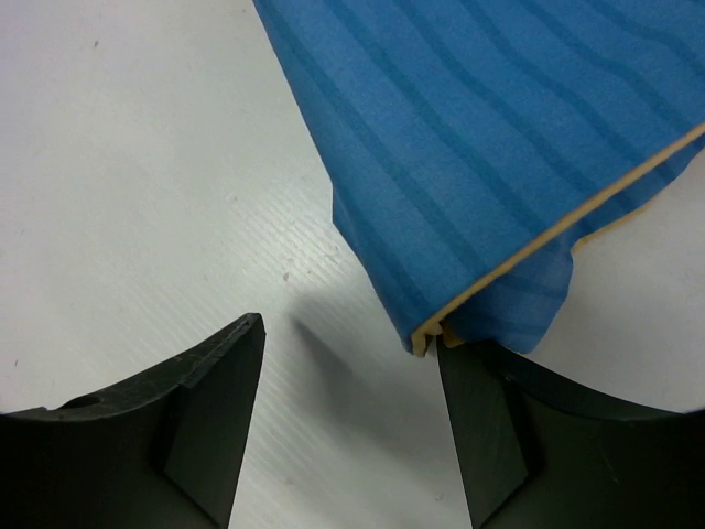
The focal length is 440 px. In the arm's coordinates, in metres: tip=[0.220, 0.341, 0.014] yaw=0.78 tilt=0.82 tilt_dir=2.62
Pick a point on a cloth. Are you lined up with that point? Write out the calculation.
Cloth: at (488, 131)
Spot straight below the gripper: (357, 317)
Offset right in the image: about 0.046 m
Offset up in the image: about 0.058 m
Image right, in the arm's axes = (cos(yaw), sin(yaw)) = (cos(0.78), sin(0.78)) = (0.711, 0.703)
Image up, in the arm's axes = (-sin(yaw), cos(yaw)) = (-0.703, 0.711)
Move = offset right * image right + offset up * image up = 0.046 * (0.711, 0.703) + 0.058 * (-0.703, 0.711) = (-0.008, 0.074) m
Goal = tip + move = (0.220, 0.341) + (-0.008, 0.074) = (0.212, 0.415) m
Length of the move = sqrt((-0.008)^2 + 0.074^2) = 0.074 m
Lined up (within 0.02 m)? 0.074 >= 0.02, so no
